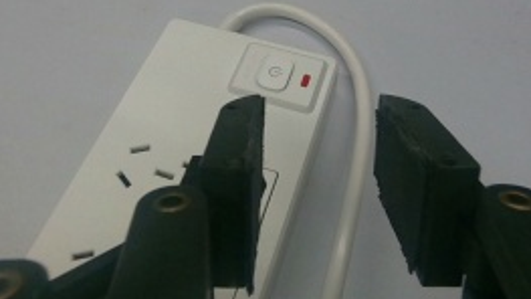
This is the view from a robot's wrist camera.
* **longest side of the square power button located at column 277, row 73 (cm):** 3.8
